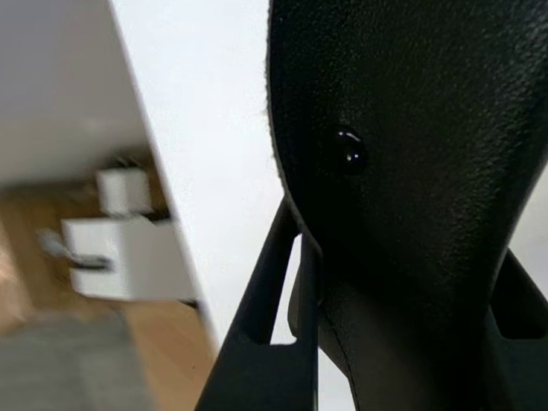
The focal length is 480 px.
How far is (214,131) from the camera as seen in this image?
1.216 ft

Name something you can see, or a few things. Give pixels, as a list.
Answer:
- case (426, 89)

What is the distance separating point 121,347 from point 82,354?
0.255 m

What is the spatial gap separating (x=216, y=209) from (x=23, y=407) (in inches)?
90.47

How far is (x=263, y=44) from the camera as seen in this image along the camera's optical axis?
332mm

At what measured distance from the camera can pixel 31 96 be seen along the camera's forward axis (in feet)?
2.364

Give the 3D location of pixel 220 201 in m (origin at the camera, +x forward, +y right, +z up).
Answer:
(0.376, -0.039, 0.003)

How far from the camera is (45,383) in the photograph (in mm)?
2088

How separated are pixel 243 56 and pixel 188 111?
0.222 ft

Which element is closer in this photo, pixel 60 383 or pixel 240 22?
pixel 240 22

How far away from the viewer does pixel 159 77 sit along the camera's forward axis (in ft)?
1.319

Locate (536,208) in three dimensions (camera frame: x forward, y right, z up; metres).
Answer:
(0.233, 0.137, -0.001)

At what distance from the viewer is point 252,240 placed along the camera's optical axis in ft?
1.186

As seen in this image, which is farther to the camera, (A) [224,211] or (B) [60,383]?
(B) [60,383]

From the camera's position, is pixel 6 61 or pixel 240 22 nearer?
pixel 240 22

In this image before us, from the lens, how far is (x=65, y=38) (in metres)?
0.589

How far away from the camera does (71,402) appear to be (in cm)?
198.6

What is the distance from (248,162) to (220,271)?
0.092 meters
